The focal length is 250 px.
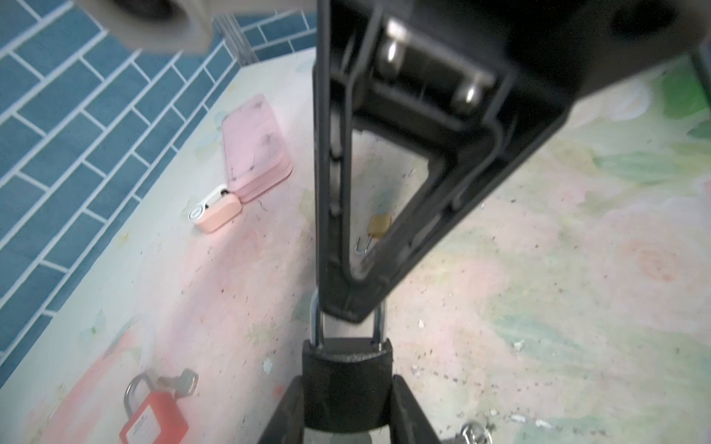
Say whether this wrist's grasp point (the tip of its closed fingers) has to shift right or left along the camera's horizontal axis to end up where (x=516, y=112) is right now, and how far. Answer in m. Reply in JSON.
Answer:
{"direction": "right", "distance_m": 0.043}

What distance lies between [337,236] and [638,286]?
212 mm

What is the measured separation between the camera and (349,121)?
0.06 m

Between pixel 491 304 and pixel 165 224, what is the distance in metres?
0.45

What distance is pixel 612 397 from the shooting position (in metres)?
0.14

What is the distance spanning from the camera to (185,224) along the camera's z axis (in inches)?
14.78

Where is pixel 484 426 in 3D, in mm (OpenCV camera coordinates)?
(86, 106, 153)

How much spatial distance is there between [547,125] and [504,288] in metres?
0.15

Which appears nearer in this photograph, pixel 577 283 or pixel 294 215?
pixel 577 283

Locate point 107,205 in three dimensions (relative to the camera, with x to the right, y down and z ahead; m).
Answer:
(-0.428, -0.064, 0.448)

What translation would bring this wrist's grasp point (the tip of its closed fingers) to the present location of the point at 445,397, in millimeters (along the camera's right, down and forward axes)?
(68, 46, 73)

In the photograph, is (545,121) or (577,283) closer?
(545,121)

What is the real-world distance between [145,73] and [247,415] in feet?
1.95

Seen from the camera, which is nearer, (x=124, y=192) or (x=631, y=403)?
(x=631, y=403)

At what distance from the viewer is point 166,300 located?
0.31m

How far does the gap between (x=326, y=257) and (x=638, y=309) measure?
0.683ft

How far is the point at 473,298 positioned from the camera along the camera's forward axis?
190 millimetres

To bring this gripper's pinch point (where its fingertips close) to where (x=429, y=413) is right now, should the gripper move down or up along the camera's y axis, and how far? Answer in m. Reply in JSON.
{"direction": "down", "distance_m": 0.055}

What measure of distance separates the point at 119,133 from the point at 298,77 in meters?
0.34

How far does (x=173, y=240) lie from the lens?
366mm

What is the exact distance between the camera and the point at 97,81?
41.8cm

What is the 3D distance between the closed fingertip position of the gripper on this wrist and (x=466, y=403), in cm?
11.4

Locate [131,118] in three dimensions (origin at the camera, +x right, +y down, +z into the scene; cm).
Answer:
(-39.8, -21.7, 46.3)

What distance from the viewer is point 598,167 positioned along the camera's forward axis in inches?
8.05

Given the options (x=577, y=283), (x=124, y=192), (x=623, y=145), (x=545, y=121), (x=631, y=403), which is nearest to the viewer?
(x=545, y=121)

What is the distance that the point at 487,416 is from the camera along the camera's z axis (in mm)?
155

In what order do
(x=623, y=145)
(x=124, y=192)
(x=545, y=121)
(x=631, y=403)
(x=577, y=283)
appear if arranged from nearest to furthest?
1. (x=545, y=121)
2. (x=631, y=403)
3. (x=577, y=283)
4. (x=623, y=145)
5. (x=124, y=192)
